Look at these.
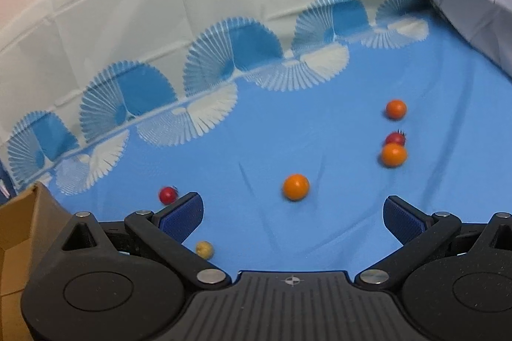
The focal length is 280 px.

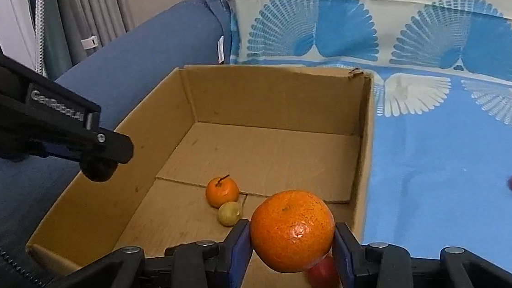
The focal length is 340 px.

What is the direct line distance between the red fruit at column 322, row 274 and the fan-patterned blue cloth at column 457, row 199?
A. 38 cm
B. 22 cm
B. 22 cm
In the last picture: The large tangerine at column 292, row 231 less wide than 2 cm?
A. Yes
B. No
B. No
